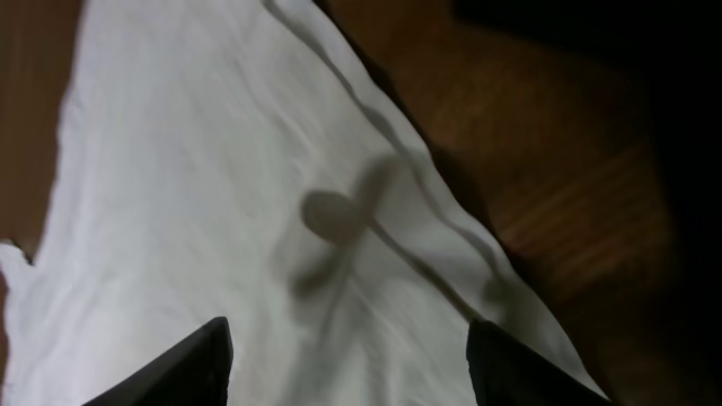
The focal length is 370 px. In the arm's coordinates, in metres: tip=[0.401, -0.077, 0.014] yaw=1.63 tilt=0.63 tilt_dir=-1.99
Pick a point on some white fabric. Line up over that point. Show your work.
White fabric: pixel (229, 116)
Going straight down, the gripper lands at: (404, 299)
Error right in the picture ≈ -0.084 m
Error up in the picture ≈ 0.061 m
Picture right, in the arm's axes = (cos(yaw), sin(yaw)) = (cos(1.63), sin(1.63)) = (-0.059, 0.998)
Picture up, in the arm's axes = (-sin(yaw), cos(yaw)) = (-0.998, -0.059)
Move = error right · picture right + error up · picture up = -0.084 · (-0.059, 0.998) + 0.061 · (-0.998, -0.059) = (-0.056, -0.087) m
New position = tip + move = (0.401, -0.077) + (-0.056, -0.087) = (0.345, -0.164) m
Length of the move = √((-0.056)² + (-0.087)²) = 0.103 m
Already lined up (within 0.02 m)? 0.103 ≥ 0.02, so no
